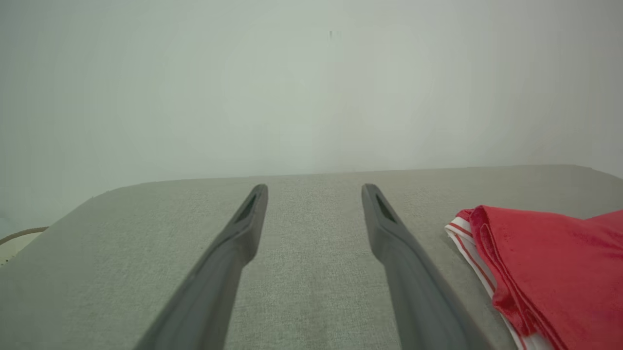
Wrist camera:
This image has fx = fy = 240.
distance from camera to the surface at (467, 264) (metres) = 0.22
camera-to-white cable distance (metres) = Can't see any white cable
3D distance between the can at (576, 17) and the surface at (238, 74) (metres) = Not in the image
